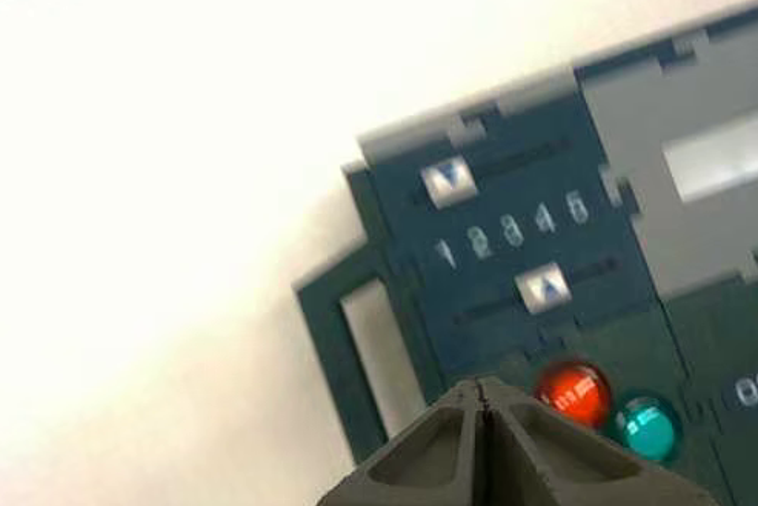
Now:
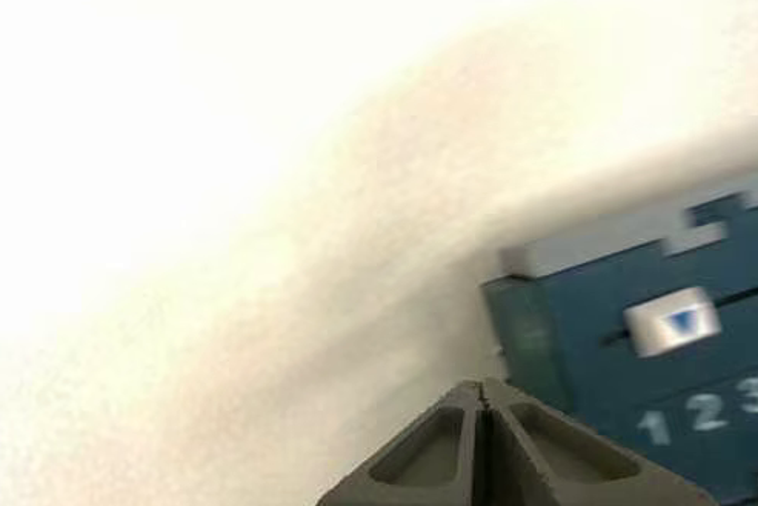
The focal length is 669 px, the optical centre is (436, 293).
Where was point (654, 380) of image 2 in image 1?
[445, 223]
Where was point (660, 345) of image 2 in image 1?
[449, 201]
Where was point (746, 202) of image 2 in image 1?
[497, 109]
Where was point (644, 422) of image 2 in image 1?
[441, 250]
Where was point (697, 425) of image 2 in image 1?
[473, 250]
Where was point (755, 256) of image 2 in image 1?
[505, 142]
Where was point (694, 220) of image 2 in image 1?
[465, 121]
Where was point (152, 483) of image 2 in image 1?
[132, 358]
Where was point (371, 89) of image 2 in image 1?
[286, 73]
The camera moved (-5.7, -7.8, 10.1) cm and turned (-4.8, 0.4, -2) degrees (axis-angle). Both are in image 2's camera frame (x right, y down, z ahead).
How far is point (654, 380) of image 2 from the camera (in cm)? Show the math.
Same point in image 1: (445, 223)
Lens distortion: small
With the camera's turn undone = (445, 223) rotated by (4.8, -0.4, 2) degrees = (444, 166)
Shift in y = 166 − 380 = -214 px
Pixels from centre = 166 − 293 = -127 px
Depth = (focal length × move down − pixels from centre × move ahead) / shift = (669 × (-7.8) − (-127) × 10.1) / (-214) = (-5218.2 − (-1282.7)) / (-214) = -3935.5 / (-214) = 18.4 cm
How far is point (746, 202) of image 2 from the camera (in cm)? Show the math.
Same point in image 1: (497, 109)
Lens distortion: small
With the camera's turn undone = (497, 109) rotated by (4.8, -0.4, 2) degrees = (501, 50)
Shift in x = 501 − 746 = -245 px
Pixels from centre = 501 − 436 = 65 px
Depth = (focal length × move right − pixels from centre × move ahead) / shift = (669 × (-5.7) − 65 × 10.1) / (-245) = (-3813.3 − 656.5) / (-245) = -4469.8 / (-245) = 18.2 cm
